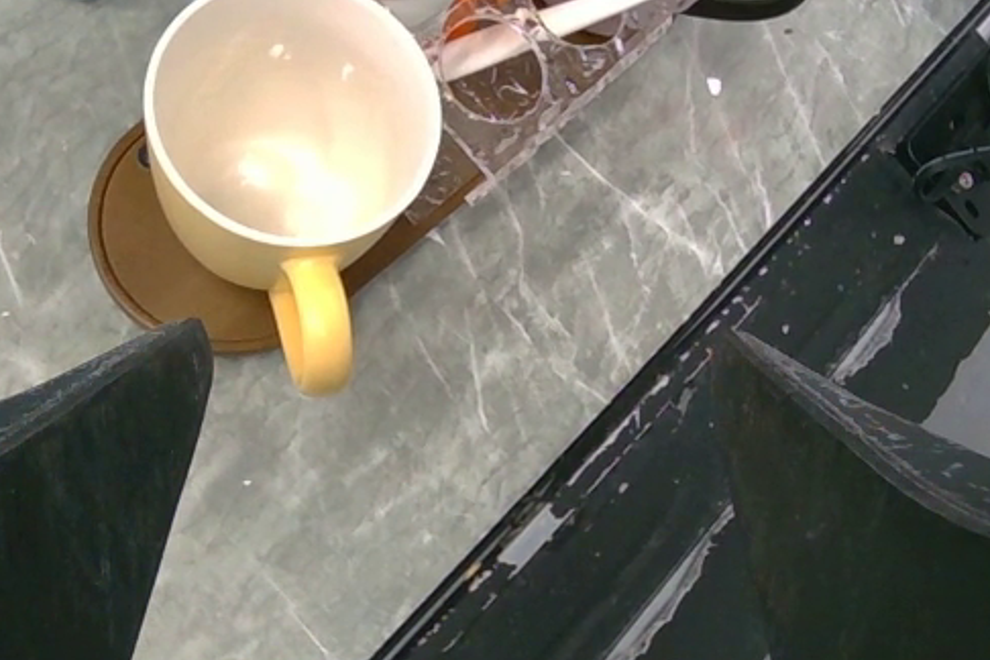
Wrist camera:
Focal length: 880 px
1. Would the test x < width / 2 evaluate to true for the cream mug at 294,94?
yes
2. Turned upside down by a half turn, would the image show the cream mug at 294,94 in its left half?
no
